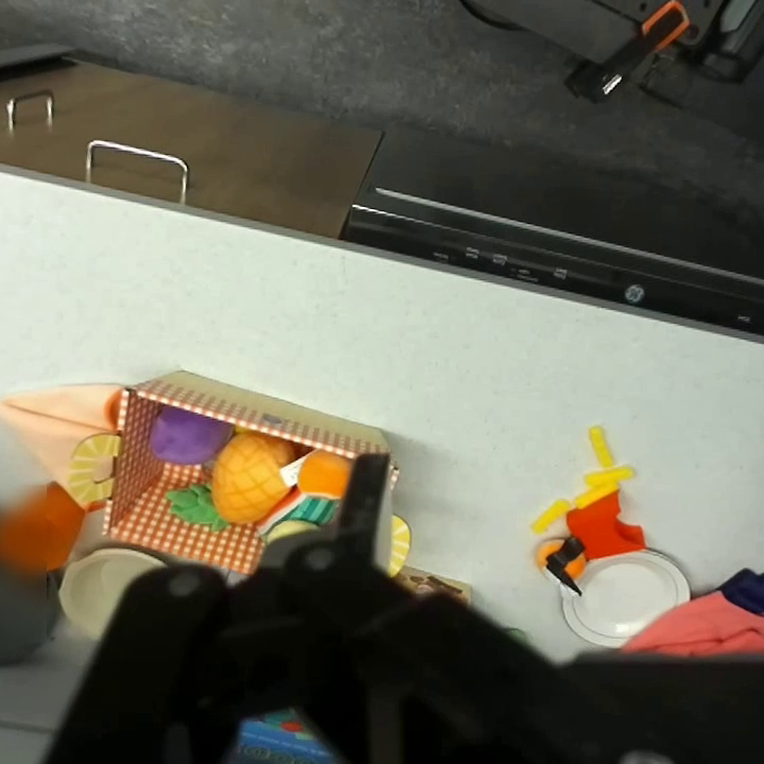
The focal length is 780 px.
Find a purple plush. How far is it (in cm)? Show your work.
Location: (189, 436)
Edge pixels: (151, 429), (220, 448)
Size in the image = √((220 − 151)² + (448 − 429)²) = 72 px
True size ≈ 7.0 cm
Depth = focal length × true size ÷ size in the image = 780 × 7.0 ÷ 72 = 75.8 cm
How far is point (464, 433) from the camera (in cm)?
85.3
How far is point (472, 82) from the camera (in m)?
1.52
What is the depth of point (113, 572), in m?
0.94
